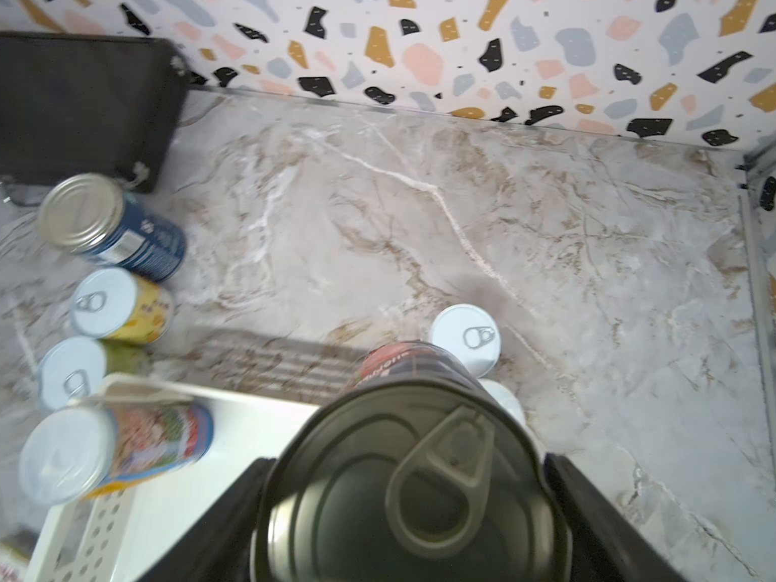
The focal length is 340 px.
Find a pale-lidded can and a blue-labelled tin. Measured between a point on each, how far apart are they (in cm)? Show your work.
Pale-lidded can: pixel (123, 308), depth ≈ 37.3 cm
Blue-labelled tin: pixel (95, 222), depth ≈ 35.0 cm
Offset across the image ≈ 8.4 cm
Depth offset = 37.3 - 35.0 = 2.3 cm
Straight-line distance = √(offset across the image² + depth offset²) = √(8.4² + 2.3²) = 8.7 cm
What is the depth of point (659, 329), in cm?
41.4
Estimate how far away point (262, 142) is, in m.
0.51
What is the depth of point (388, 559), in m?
0.08
